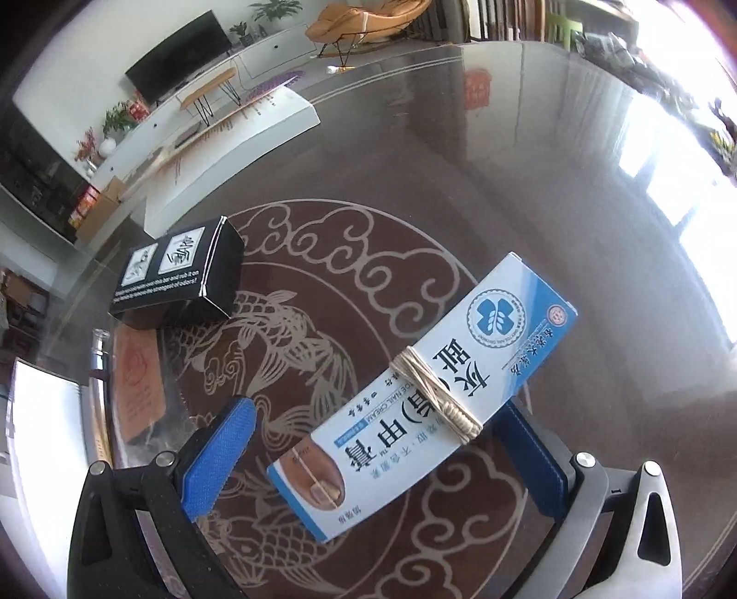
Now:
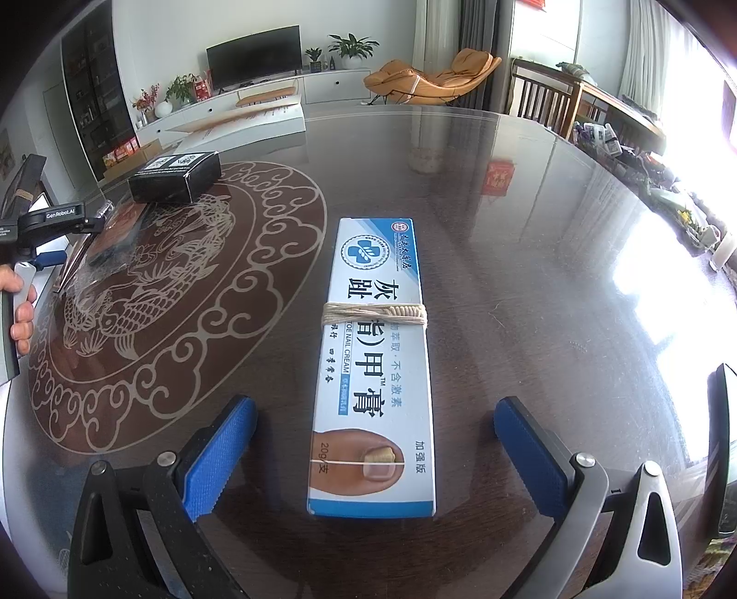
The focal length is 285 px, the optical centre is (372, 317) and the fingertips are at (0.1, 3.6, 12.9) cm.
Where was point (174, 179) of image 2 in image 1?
[184, 300]
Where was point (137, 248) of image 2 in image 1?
[195, 419]
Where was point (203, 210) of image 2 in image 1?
[264, 332]
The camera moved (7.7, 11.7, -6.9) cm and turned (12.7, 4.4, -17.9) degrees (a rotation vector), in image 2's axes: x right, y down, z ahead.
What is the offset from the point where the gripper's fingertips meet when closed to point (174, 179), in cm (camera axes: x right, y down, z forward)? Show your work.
Same point in image 1: (184, 300)
Lens distortion: too large to triangulate
Depth by eye ≈ 19.9 cm
Right of the camera ≈ -18.9 cm
Down from the camera ≈ -13.1 cm
From the fingertips = (right, down, depth) - fingertips = (-18.9, -13.1, 19.9) - (0.1, 3.6, 12.9) = (-19.0, -16.7, 7.0) cm
Between the fingers? no
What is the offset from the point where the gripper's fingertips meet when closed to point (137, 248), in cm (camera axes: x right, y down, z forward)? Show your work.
Same point in image 1: (195, 419)
Lens distortion: too large to triangulate
Depth by eye ≈ 18.9 cm
Right of the camera ≈ -21.6 cm
Down from the camera ≈ -6.3 cm
From the fingertips = (right, down, depth) - fingertips = (-21.6, -6.3, 18.9) - (0.1, 3.6, 12.9) = (-21.7, -9.9, 6.0) cm
Between the fingers? no
